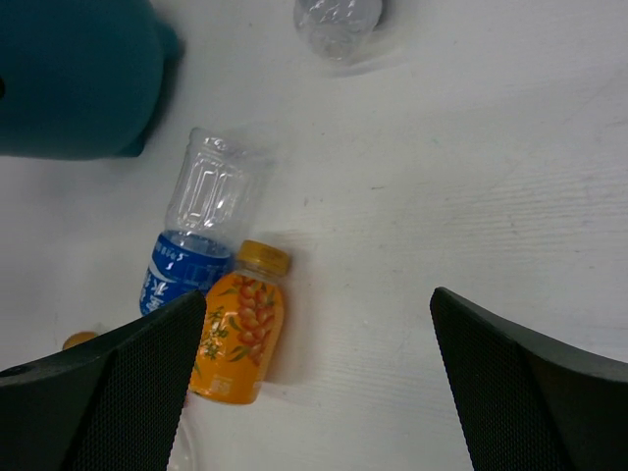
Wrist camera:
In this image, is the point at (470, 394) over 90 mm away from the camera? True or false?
True
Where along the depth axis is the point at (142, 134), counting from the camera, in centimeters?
Its depth is about 42.1 cm.
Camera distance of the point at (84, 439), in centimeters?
That's 7.4 cm.
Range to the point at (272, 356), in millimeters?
327 mm or so.
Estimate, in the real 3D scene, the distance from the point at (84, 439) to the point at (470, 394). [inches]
~3.8 in
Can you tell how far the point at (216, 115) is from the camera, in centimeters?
Its depth is about 37.5 cm.
